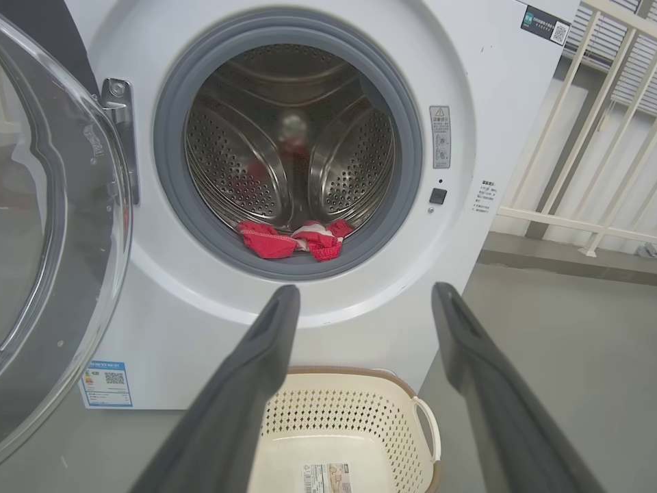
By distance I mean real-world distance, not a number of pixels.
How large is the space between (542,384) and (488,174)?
26.96 inches

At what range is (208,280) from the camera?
0.50 m

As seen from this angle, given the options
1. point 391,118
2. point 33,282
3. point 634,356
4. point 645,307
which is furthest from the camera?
point 645,307

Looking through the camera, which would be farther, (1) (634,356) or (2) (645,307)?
(2) (645,307)

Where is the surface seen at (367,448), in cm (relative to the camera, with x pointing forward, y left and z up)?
(59.3, -7.1, -37.7)

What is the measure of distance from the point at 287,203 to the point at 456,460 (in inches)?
26.28

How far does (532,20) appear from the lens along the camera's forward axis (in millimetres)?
367

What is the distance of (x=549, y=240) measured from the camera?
161.1cm

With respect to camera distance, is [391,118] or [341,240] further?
[341,240]

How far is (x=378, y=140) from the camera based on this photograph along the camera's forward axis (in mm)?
732

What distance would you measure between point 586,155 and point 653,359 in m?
0.90

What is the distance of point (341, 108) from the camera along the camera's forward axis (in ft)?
2.35

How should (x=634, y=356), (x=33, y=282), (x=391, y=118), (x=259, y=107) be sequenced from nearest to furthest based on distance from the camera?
(x=33, y=282), (x=391, y=118), (x=259, y=107), (x=634, y=356)

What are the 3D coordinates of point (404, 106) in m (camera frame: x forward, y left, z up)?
(0.416, -0.096, 0.175)

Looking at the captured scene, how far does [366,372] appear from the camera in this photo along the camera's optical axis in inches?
22.91

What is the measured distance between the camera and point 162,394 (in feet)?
1.88

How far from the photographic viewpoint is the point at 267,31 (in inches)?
14.63

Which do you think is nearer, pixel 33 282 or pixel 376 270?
pixel 33 282

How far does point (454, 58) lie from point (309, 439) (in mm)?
643

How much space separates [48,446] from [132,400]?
0.13m

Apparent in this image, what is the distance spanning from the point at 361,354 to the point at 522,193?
4.403 ft

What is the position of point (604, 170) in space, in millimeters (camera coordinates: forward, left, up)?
(1343, -1220, 343)

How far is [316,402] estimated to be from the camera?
591 mm
